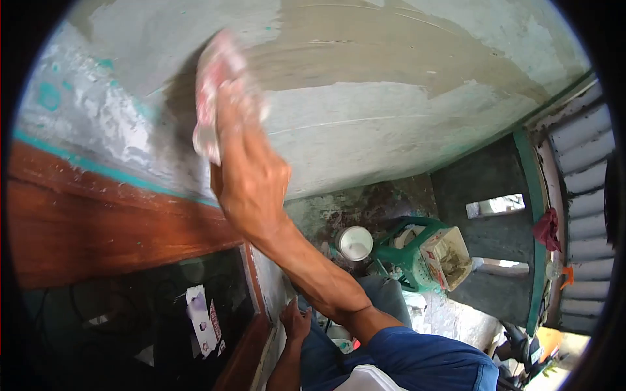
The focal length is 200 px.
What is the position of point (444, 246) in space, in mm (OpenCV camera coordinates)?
(605, 216, 781)

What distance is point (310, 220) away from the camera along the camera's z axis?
124.8cm

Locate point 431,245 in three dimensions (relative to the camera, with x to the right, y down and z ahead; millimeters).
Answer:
(463, 179, 685)

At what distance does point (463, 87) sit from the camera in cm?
27.8

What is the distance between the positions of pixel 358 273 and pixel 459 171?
951mm

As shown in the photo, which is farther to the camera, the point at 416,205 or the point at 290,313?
the point at 416,205

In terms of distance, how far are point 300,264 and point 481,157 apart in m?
1.248

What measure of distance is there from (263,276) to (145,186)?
1.972 feet

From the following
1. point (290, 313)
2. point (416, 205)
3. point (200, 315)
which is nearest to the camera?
point (200, 315)

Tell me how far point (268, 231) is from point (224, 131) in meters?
0.122

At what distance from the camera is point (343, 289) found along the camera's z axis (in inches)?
11.61

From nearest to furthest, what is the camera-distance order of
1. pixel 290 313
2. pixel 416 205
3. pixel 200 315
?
1. pixel 200 315
2. pixel 290 313
3. pixel 416 205

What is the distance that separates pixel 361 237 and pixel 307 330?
1.934 ft

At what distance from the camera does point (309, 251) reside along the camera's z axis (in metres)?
0.270

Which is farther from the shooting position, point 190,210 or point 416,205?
point 416,205

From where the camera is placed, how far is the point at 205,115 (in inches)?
5.53

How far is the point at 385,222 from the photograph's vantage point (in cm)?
125.8

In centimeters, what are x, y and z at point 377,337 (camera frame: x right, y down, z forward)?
(9.1, 19.9, 22.9)

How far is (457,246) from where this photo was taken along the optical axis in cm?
70.2

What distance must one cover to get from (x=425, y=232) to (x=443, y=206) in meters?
0.541

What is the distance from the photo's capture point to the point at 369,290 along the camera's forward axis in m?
0.784

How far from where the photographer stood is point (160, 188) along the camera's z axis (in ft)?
0.753
